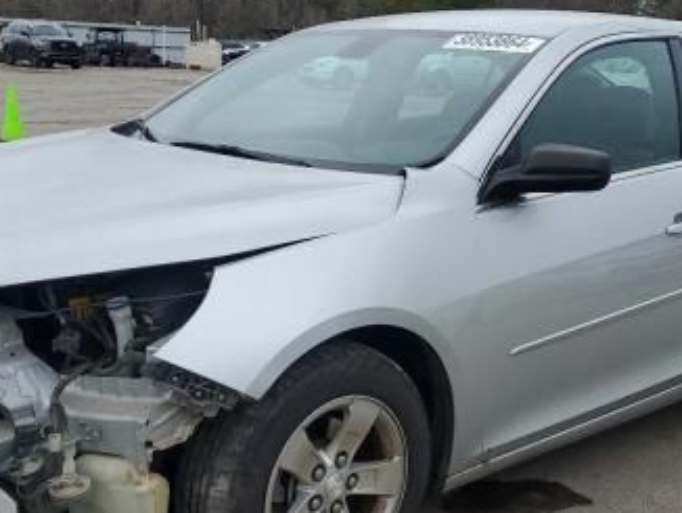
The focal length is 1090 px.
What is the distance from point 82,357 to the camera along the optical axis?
283 centimetres

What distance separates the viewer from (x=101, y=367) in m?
2.73

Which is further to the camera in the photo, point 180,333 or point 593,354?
point 593,354

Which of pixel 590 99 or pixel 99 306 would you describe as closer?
pixel 99 306

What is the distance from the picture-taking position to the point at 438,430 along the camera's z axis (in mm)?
3283

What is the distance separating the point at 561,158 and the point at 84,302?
1406mm

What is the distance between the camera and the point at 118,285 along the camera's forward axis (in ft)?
9.28

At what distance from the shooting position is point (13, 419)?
2592mm

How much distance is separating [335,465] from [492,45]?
1.63m

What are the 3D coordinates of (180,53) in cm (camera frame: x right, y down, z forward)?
(-777, -982, 5385)

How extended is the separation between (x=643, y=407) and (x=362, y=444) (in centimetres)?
137

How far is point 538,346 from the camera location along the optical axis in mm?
3425

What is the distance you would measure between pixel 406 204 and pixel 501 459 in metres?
0.93

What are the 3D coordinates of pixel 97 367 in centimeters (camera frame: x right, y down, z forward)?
(-61, 28, 273)

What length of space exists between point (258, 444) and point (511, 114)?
4.55ft

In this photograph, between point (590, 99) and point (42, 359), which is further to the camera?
point (590, 99)

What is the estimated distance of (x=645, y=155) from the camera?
154 inches

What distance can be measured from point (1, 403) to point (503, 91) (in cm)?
185

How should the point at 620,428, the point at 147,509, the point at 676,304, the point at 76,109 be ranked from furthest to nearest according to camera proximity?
the point at 76,109
the point at 620,428
the point at 676,304
the point at 147,509

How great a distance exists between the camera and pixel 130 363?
271 cm

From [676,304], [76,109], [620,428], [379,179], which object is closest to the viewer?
[379,179]

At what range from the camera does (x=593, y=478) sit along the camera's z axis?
411 cm

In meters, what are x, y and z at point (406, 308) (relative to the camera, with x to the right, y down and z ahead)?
(0.18, 0.15, 3.01)
